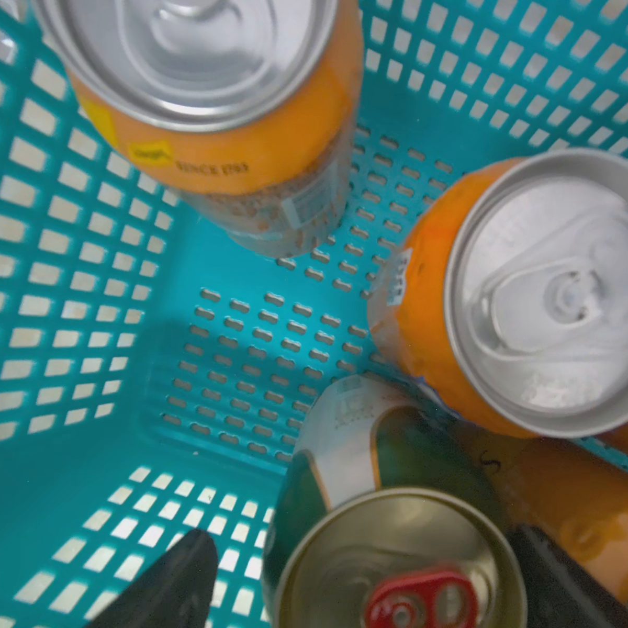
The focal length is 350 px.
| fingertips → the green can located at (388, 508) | 23 millimeters |
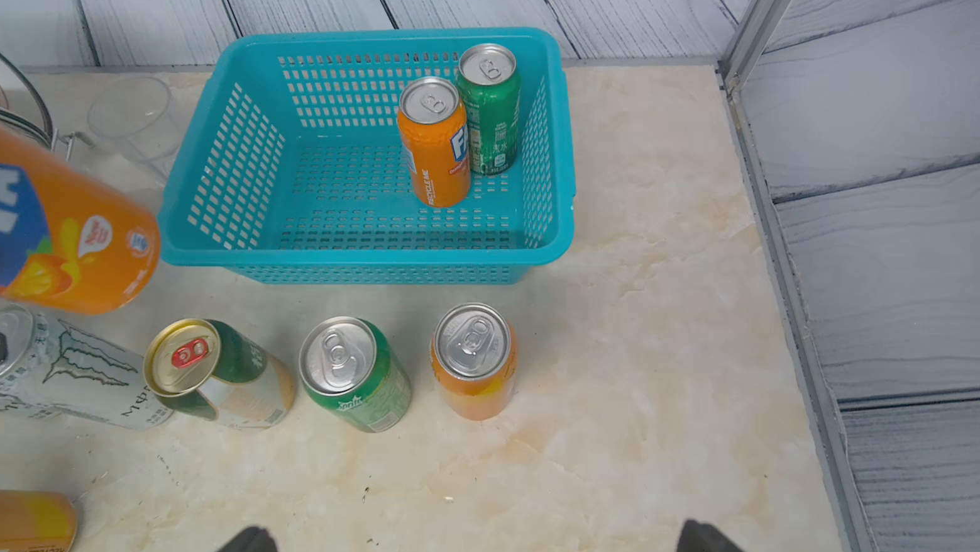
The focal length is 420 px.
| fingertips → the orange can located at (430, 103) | 344 millimeters |
